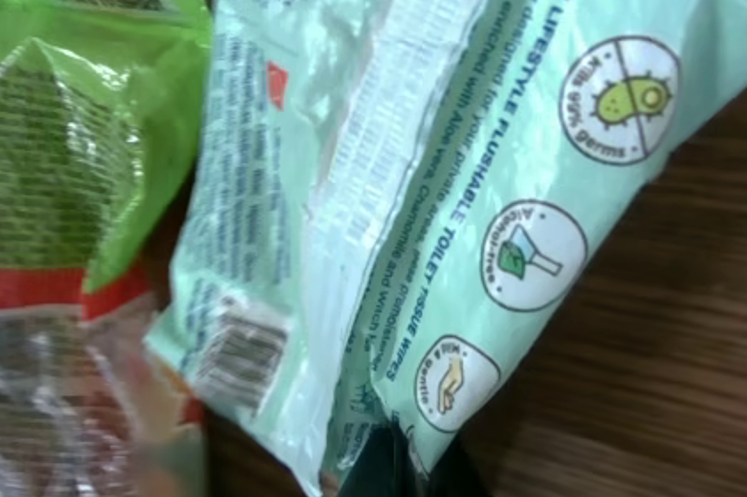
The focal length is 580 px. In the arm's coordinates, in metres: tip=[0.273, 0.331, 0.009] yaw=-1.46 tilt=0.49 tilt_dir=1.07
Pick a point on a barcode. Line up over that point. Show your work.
Barcode: at (238, 362)
Spot straight below the gripper: (456, 409)
Error right in the image ≈ -0.032 m
Error up in the image ≈ 0.013 m
Image right, in the arm's axes = (cos(yaw), sin(yaw)) = (cos(-1.46), sin(-1.46)) = (0.111, -0.994)
Image up, in the arm's axes = (-sin(yaw), cos(yaw)) = (0.994, 0.111)
Move = error right × image right + error up × image up = -0.032 × (0.111, -0.994) + 0.013 × (0.994, 0.111) = (0.009, 0.033) m
New position = tip + move = (0.273, 0.331) + (0.009, 0.033) = (0.282, 0.364) m
Distance to move = √(0.009² + 0.033²) = 0.034 m
Already lined up (within 0.02 m)? 0.034 ≥ 0.02, so no
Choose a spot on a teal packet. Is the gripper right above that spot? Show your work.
Teal packet: at (432, 203)
Spot straight below the gripper: (456, 409)
Error right in the image ≈ 0.010 m, after correcting for the viewing angle (in raw pixels, the point is left of the landing spot)
Error up in the image ≈ 0.043 m
Image right, in the arm's axes = (cos(yaw), sin(yaw)) = (cos(-1.46), sin(-1.46)) = (0.111, -0.994)
Image up, in the arm's axes = (-sin(yaw), cos(yaw)) = (0.994, 0.111)
Move = error right × image right + error up × image up = 0.010 × (0.111, -0.994) + 0.043 × (0.994, 0.111) = (0.044, -0.005) m
New position = tip + move = (0.273, 0.331) + (0.044, -0.005) = (0.317, 0.326) m
Distance to move = √(0.044² + (-0.005)²) = 0.044 m
Lined up (within 0.02 m)? 0.044 ≥ 0.02, so no
